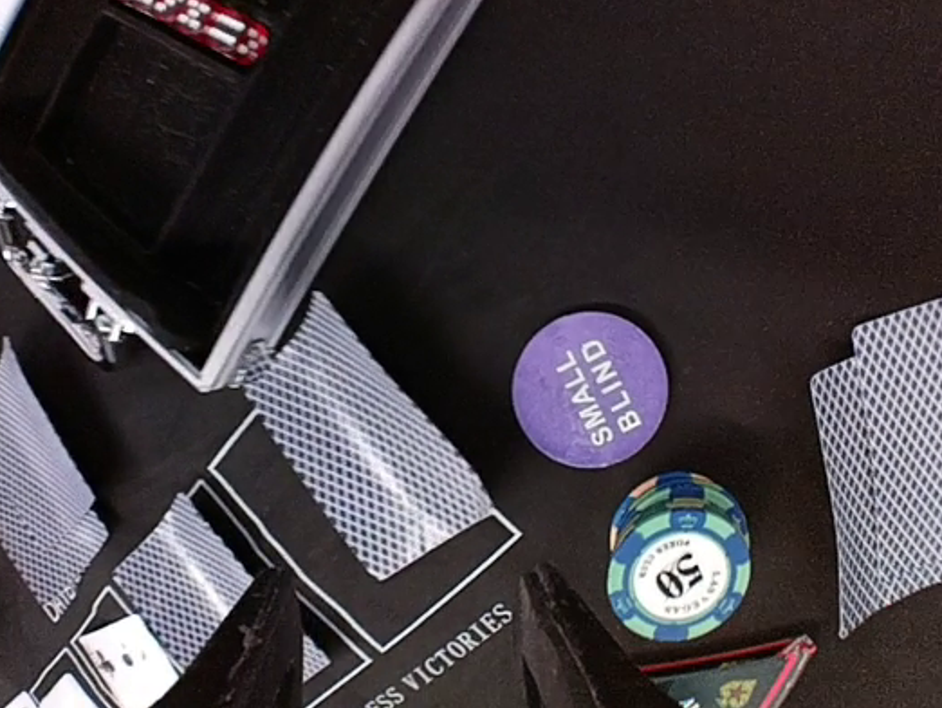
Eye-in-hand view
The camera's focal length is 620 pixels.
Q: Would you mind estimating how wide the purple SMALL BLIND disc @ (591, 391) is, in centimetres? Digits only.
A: 4.7
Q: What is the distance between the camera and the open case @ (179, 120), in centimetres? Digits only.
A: 22.6
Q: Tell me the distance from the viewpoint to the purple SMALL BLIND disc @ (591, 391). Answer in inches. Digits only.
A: 6.8
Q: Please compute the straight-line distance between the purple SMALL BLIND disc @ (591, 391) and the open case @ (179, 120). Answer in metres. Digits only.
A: 0.179
